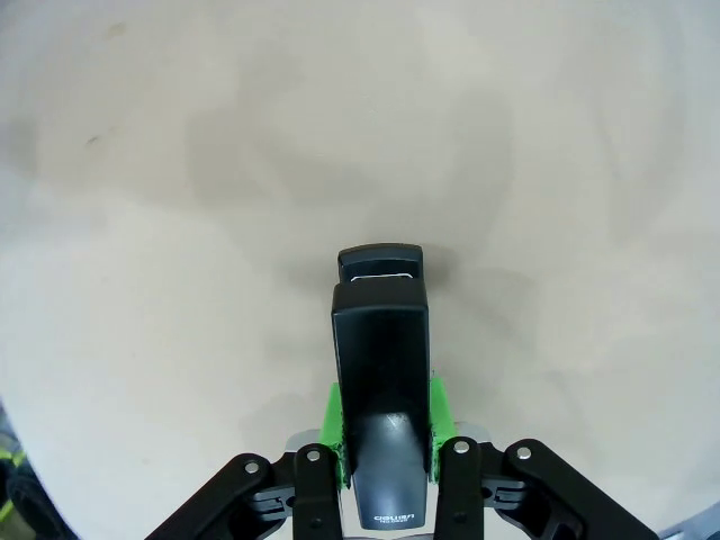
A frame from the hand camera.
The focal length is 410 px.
Which one is deeper in the image, the black stapler near (381, 372) or the point at (696, 453)? Answer: the point at (696, 453)
Which is further into the scene, the point at (134, 521) or the point at (513, 255)? Answer: the point at (134, 521)
I'd like the distance from the camera to the desk near (170, 225). Answer: 17.7 centimetres
